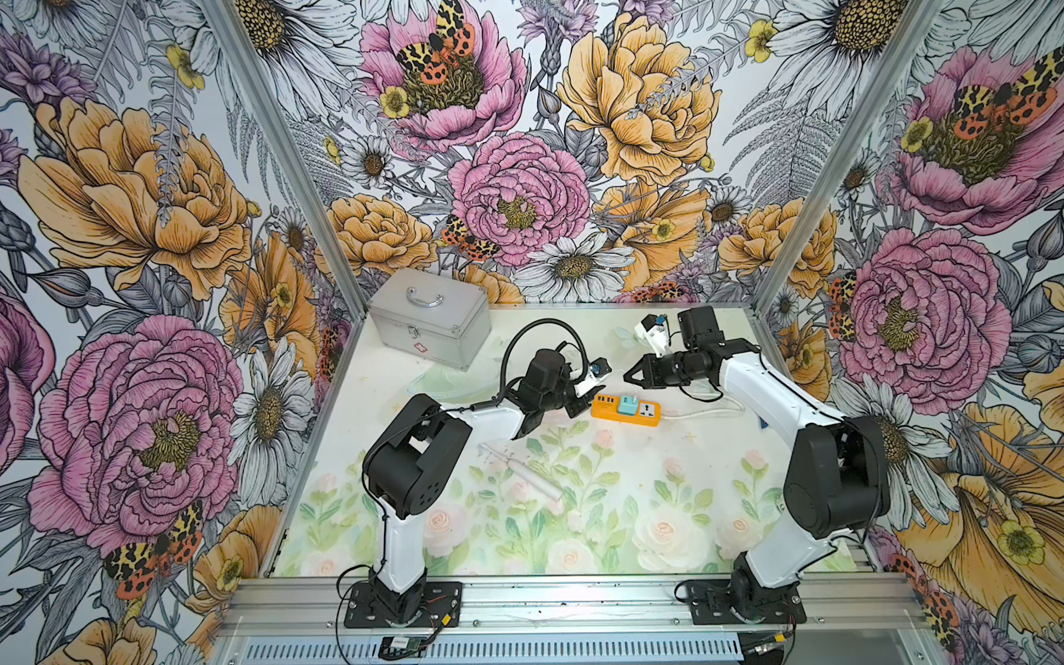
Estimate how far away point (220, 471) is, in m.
0.737
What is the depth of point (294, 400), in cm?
95.5
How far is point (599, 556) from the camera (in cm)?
81.1
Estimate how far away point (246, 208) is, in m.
0.801
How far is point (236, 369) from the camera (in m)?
0.778
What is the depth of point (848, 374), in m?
0.926
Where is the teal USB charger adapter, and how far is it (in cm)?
(629, 407), 94.7 cm
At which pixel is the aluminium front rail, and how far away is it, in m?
(514, 622), 0.742 m
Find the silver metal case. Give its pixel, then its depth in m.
(446, 322), 0.993 m
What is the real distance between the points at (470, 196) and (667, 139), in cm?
46.0
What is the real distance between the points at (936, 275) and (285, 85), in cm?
123.9
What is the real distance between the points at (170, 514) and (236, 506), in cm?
14.3
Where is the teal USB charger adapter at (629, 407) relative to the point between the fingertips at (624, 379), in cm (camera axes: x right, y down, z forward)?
2.1, 6.5, 5.2
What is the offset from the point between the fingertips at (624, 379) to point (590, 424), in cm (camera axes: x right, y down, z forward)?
-6.1, 11.4, 9.7
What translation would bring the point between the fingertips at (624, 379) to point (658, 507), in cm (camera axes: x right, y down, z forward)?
6.6, 26.3, -2.4
